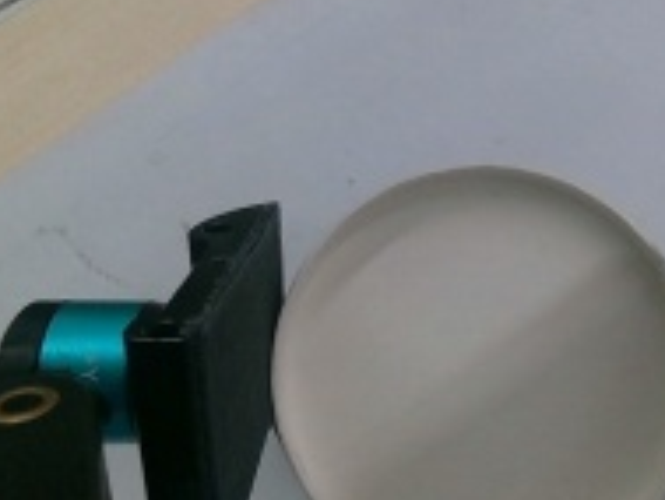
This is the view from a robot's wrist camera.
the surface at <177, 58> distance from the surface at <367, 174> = 98 mm
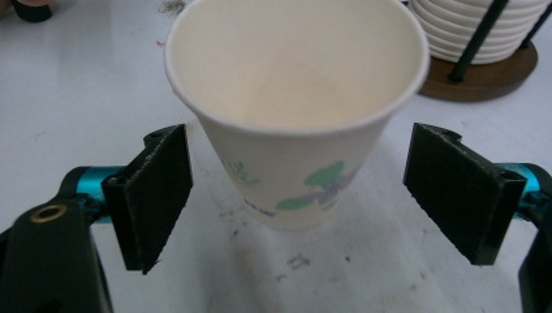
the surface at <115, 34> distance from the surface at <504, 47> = 273 mm
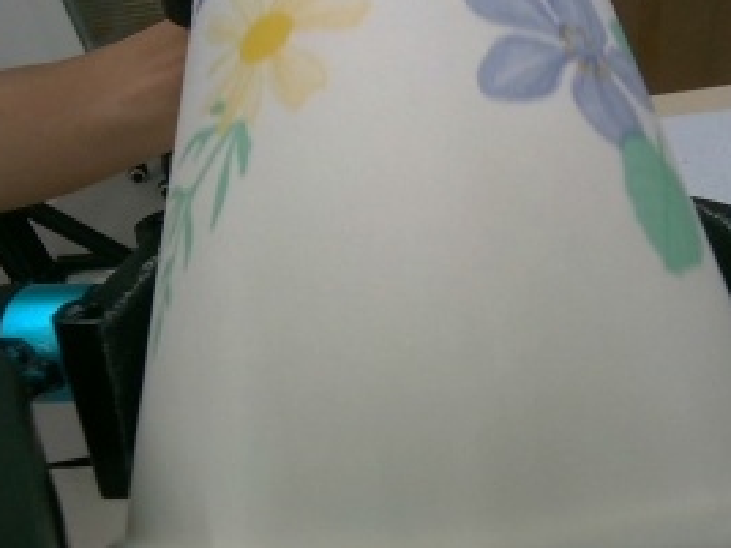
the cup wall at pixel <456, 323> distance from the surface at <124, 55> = 270 mm
